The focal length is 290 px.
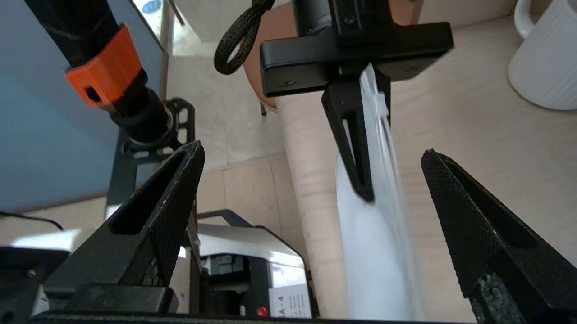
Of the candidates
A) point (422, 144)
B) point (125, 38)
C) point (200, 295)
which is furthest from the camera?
point (200, 295)

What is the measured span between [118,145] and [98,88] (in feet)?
0.592

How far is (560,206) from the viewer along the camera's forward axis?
258 millimetres

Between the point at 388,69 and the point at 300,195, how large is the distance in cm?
16.1

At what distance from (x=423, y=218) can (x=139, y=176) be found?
1.608ft

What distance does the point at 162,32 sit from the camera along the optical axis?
1692mm

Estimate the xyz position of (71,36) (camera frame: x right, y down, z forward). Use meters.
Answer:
(-0.266, -0.153, 0.345)

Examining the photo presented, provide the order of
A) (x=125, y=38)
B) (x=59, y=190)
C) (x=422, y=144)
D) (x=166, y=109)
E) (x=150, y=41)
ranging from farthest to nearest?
(x=150, y=41)
(x=59, y=190)
(x=166, y=109)
(x=125, y=38)
(x=422, y=144)

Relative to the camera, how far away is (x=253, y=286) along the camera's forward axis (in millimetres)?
765

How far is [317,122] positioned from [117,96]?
0.305 m

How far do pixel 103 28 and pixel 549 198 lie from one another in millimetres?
529

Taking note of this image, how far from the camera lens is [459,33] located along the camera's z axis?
372mm

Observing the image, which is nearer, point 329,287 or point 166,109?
point 329,287

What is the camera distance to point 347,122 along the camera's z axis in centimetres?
18.4

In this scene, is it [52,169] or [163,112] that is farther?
[52,169]

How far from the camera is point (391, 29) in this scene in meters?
0.173

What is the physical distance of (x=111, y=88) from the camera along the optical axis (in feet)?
1.338

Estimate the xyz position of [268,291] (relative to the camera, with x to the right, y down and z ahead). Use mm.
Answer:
(-60, 335, 753)

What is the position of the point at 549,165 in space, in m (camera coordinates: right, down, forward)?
(0.248, 0.002, 0.278)

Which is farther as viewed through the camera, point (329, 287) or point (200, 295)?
point (200, 295)

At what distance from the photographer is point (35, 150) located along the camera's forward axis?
900 millimetres

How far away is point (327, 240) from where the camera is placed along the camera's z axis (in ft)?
0.890

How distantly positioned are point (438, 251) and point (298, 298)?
0.558 meters
